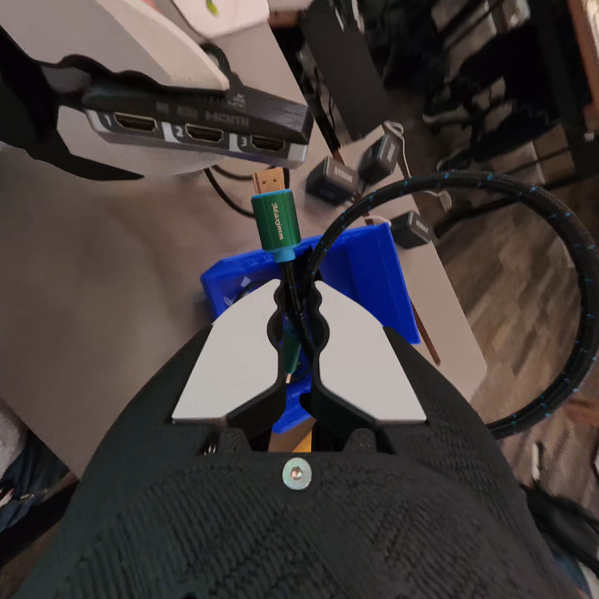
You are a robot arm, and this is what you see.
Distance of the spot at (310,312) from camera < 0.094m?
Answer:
no
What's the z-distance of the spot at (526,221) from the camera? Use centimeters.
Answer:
Its depth is about 258.3cm.
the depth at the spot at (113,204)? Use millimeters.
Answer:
Somewhere near 318mm.
